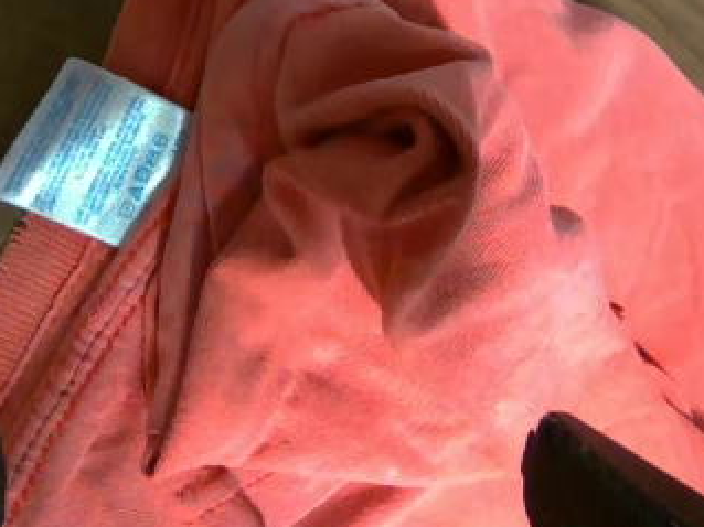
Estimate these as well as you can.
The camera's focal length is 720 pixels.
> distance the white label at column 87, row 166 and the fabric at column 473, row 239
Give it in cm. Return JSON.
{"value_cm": 7.7}
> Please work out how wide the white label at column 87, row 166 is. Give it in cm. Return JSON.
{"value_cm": 2.9}
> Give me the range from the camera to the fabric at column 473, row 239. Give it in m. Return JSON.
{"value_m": 0.139}
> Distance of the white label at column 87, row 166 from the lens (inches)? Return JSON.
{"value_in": 5.6}
